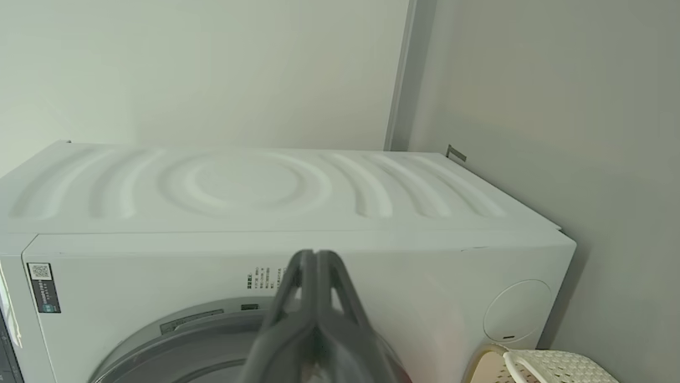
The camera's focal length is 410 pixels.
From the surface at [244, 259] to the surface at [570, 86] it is 47.1 centimeters.
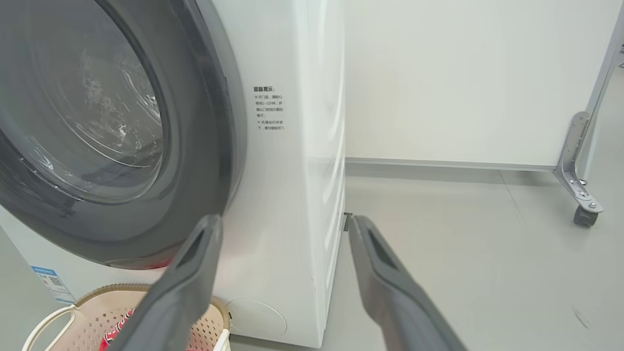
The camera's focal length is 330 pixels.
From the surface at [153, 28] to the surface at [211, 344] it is 39.9 centimeters.
